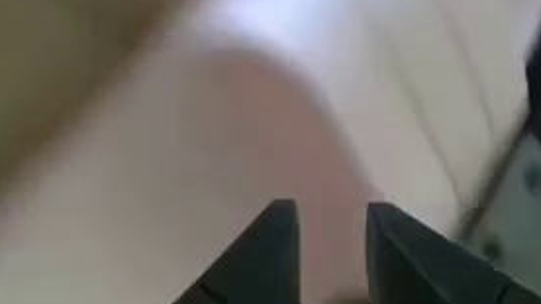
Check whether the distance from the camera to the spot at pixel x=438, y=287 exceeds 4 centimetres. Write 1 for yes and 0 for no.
1
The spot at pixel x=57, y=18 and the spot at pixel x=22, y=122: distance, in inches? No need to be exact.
about 1 inch
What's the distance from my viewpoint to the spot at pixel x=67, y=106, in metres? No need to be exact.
about 0.17 metres
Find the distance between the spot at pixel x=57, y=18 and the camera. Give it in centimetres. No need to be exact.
about 16 centimetres
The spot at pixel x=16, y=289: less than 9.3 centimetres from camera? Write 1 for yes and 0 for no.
0
